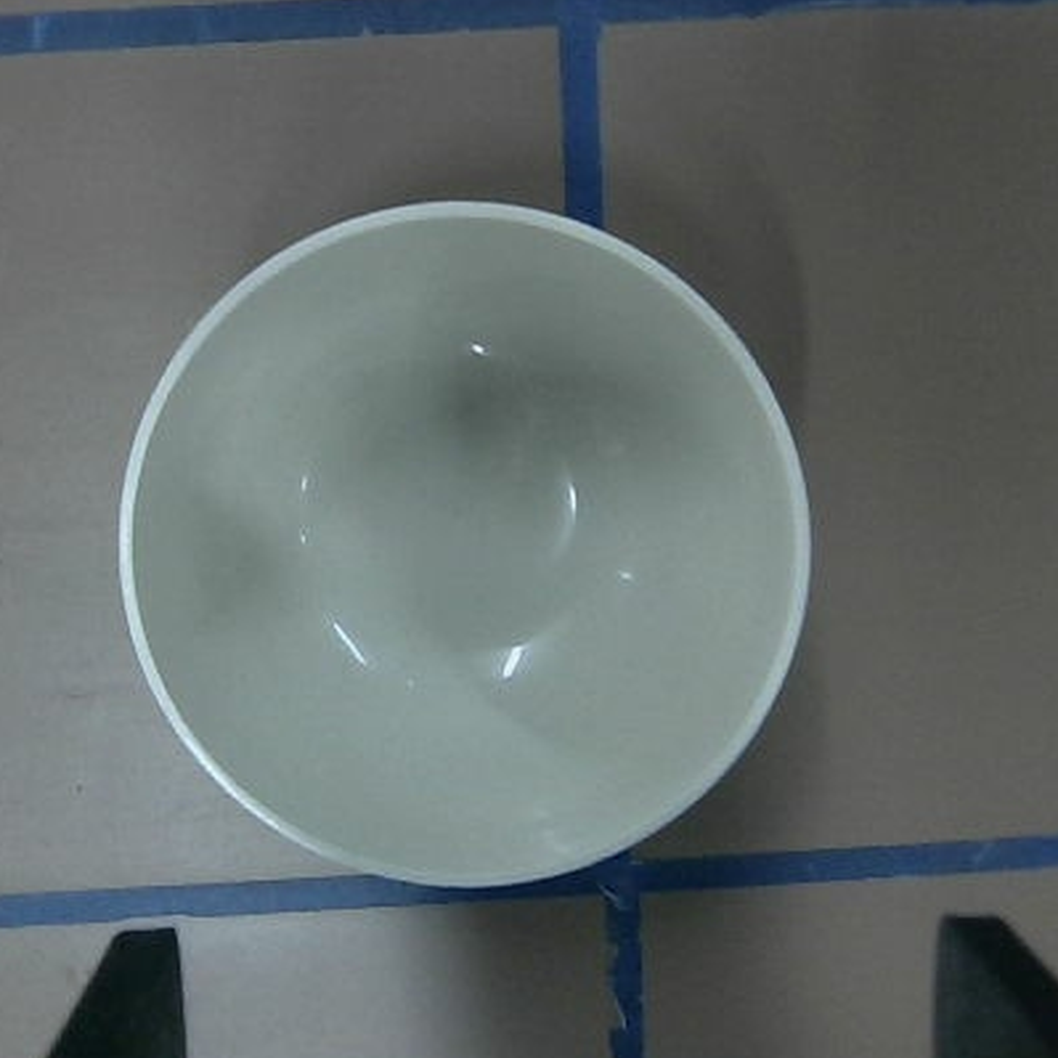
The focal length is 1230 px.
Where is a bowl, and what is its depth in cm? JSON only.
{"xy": [465, 544], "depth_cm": 33.9}
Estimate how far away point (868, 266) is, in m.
0.327
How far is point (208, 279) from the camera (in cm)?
32.6
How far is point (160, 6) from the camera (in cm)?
31.2
